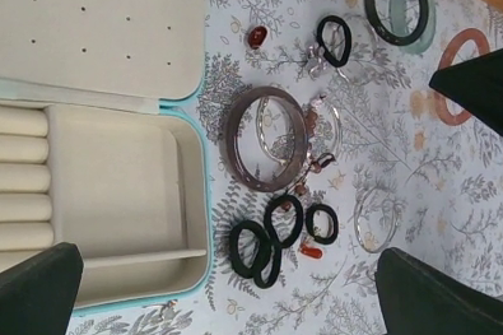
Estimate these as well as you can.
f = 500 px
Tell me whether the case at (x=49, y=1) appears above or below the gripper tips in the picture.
above
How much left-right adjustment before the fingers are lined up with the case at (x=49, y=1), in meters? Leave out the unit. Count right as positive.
-0.087
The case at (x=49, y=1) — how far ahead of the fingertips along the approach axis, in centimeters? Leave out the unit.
14.7
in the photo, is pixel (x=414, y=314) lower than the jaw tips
yes
